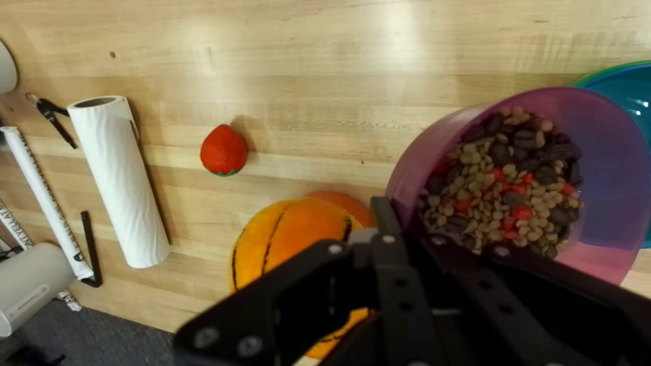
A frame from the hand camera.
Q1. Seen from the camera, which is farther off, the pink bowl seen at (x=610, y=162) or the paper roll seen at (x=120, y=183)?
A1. the paper roll

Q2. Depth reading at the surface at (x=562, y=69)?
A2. approx. 0.258 m

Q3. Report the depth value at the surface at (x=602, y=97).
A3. approx. 0.152 m

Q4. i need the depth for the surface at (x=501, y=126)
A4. approx. 0.179 m

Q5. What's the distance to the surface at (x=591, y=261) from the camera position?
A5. approx. 0.183 m

